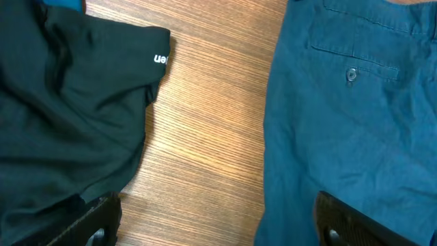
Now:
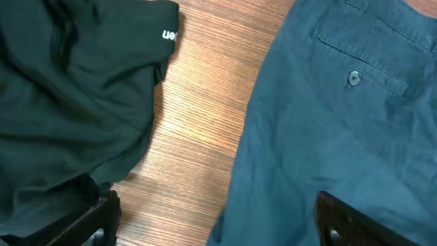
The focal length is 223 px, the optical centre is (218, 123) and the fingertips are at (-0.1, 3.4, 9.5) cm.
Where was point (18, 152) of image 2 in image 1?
[8, 173]
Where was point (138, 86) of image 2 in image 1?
[129, 107]
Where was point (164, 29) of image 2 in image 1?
[155, 54]
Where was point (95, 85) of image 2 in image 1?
[87, 106]
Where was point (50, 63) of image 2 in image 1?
[44, 86]
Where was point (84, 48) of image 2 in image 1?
[78, 72]
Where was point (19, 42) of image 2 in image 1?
[14, 66]
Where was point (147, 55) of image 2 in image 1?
[139, 77]
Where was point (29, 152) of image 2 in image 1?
[20, 173]
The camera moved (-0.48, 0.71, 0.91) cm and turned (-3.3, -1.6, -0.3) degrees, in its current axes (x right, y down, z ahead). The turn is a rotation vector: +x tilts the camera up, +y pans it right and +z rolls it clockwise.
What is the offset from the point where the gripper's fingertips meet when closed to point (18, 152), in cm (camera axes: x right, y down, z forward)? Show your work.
In image 1: (8, 173)
Lens distortion: small
Without the rotation = (8, 173) rotated by (3.3, 1.6, 0.3) degrees = (21, 158)
Disparity in y = 158 - 152 = 6 px, too small to triangulate
Depth: about 19.2 cm
Right of the camera: about -17.6 cm
Down from the camera: about 2.5 cm
From the fingertips = (right, down, depth) - fingertips = (-17.6, 2.5, 19.2) - (-0.1, 3.4, 9.5) = (-17.5, -0.9, 9.7) cm
Would closing now pinch that exact spot? no
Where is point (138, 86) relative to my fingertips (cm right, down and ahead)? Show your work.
In image 1: (129, 107)
Lens distortion: small
Without the rotation = (129, 107) rotated by (3.3, 1.6, 0.3) degrees = (136, 94)
Disparity in y = 94 - 86 = 8 px, too small to triangulate
Depth: about 21.7 cm
Right of the camera = (x - centre x) * depth / focal length = (138 - 218) * 21.7 / 223 = -7.8 cm
Down from the camera = (y - centre y) * depth / focal length = (86 - 123) * 21.7 / 223 = -3.6 cm
From the fingertips = (right, down, depth) - fingertips = (-7.8, -3.6, 21.7) - (-0.1, 3.4, 9.5) = (-7.7, -7.0, 12.2) cm
Would closing now pinch that exact spot? no
